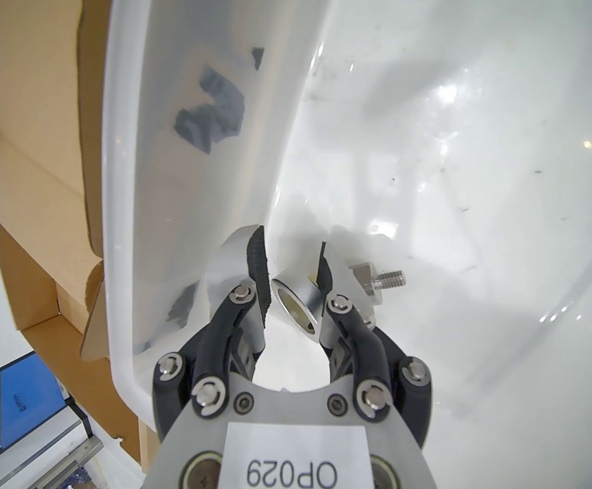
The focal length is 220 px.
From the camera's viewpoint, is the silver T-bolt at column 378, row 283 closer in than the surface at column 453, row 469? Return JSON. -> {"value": true}
